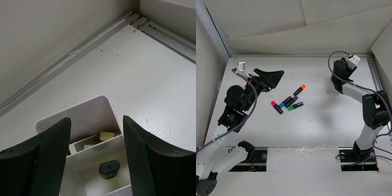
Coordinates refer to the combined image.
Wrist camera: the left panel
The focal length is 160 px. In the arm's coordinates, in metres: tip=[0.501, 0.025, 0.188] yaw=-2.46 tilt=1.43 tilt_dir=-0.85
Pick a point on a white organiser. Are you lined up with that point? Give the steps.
White organiser: at (93, 110)
Spot straight below the gripper: (114, 146)
Error right in the picture ≈ -0.017 m
Error up in the picture ≈ 0.036 m
Picture right, in the arm's axes = (cos(yaw), sin(yaw)) = (cos(-2.46), sin(-2.46)) = (-0.777, -0.630)
Picture up, in the arm's axes = (-sin(yaw), cos(yaw)) = (0.630, -0.777)
Move = error right · picture right + error up · picture up = -0.017 · (-0.777, -0.630) + 0.036 · (0.630, -0.777) = (0.036, -0.017) m
New position = tip + move = (0.501, 0.025) + (0.036, -0.017) = (0.537, 0.008) m
Distance to move = √(0.036² + (-0.017)²) = 0.040 m
Lined up (within 0.02 m)? 0.040 ≥ 0.02, so no
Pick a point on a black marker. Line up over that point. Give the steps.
Black marker: at (109, 169)
Spot straight below the gripper: (114, 146)
Error right in the picture ≈ -0.008 m
Error up in the picture ≈ -0.029 m
Picture right, in the arm's axes = (cos(yaw), sin(yaw)) = (cos(-2.46), sin(-2.46)) = (-0.777, -0.630)
Picture up, in the arm's axes = (-sin(yaw), cos(yaw)) = (0.630, -0.777)
Move = error right · picture right + error up · picture up = -0.008 · (-0.777, -0.630) + (-0.029) · (0.630, -0.777) = (-0.012, 0.028) m
New position = tip + move = (0.501, 0.025) + (-0.012, 0.028) = (0.489, 0.053) m
Distance to move = √((-0.012)² + 0.028²) = 0.030 m
Already lined up (within 0.02 m)? 0.030 ≥ 0.02, so no
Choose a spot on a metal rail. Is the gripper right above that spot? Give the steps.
Metal rail: at (183, 42)
Spot straight below the gripper: (114, 146)
Error right in the picture ≈ 0.166 m
Error up in the picture ≈ 0.253 m
Picture right, in the arm's axes = (cos(yaw), sin(yaw)) = (cos(-2.46), sin(-2.46)) = (-0.777, -0.630)
Picture up, in the arm's axes = (-sin(yaw), cos(yaw)) = (0.630, -0.777)
Move = error right · picture right + error up · picture up = 0.166 · (-0.777, -0.630) + 0.253 · (0.630, -0.777) = (0.030, -0.301) m
New position = tip + move = (0.501, 0.025) + (0.030, -0.301) = (0.531, -0.276) m
Distance to move = √(0.030² + (-0.301)²) = 0.302 m
Lined up (within 0.02 m)? 0.302 ≥ 0.02, so no
